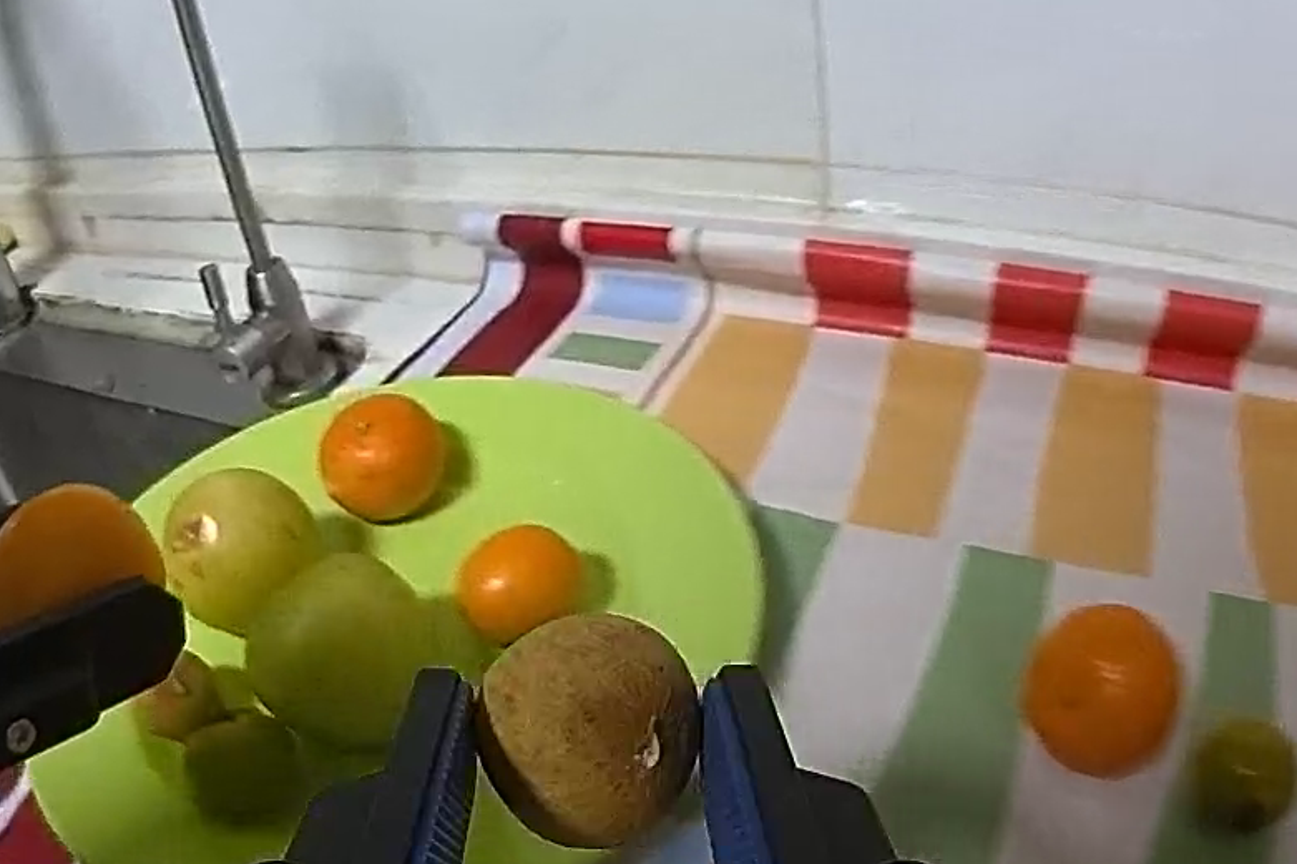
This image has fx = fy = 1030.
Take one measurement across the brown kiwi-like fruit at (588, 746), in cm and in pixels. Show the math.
Physical span ≈ 2.8 cm
Edge pixels: (588, 613), (588, 849)
Span in the image = 849 - 613 = 236 px
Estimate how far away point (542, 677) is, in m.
0.116
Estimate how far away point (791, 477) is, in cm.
33.3
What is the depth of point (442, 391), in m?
0.370
